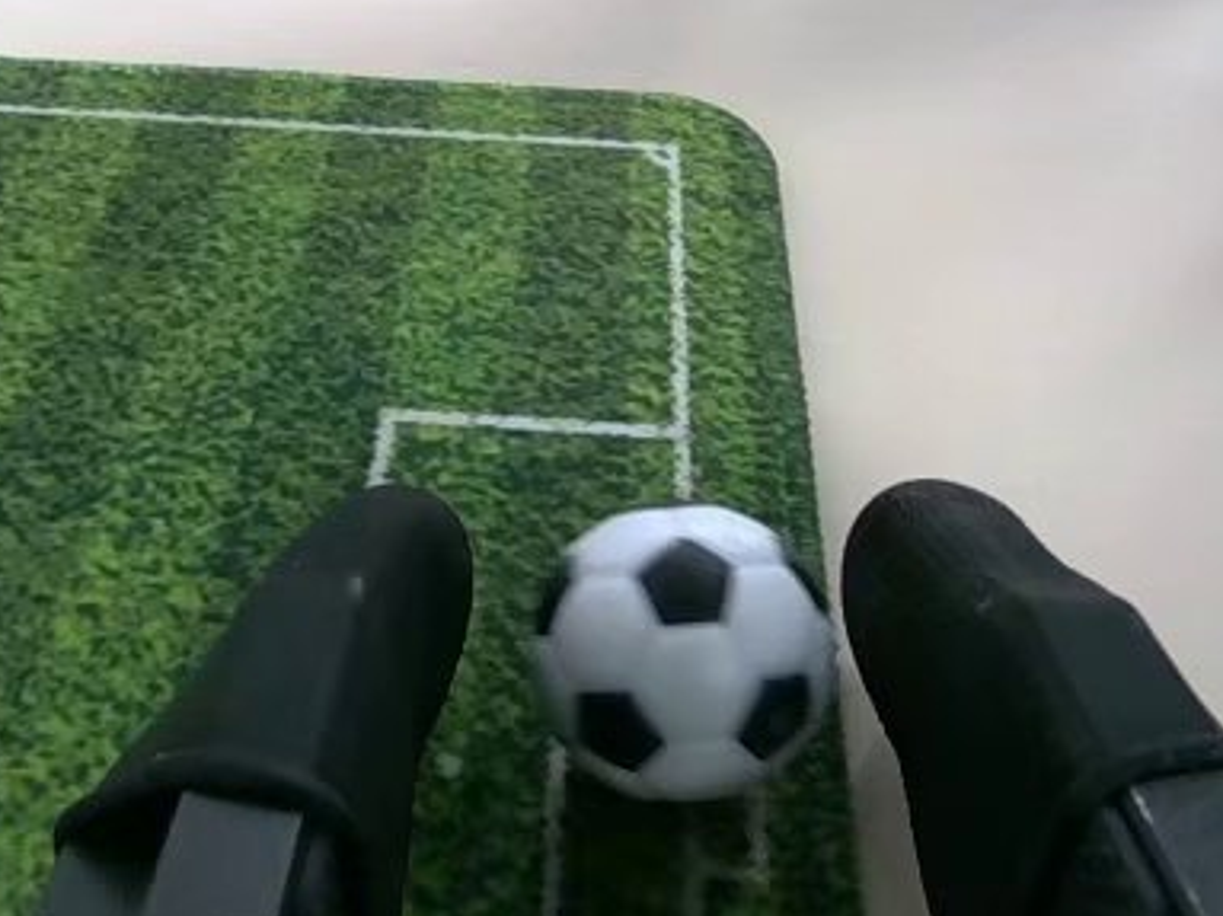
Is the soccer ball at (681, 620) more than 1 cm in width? yep
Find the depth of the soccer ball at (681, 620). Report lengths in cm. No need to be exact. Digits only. 9
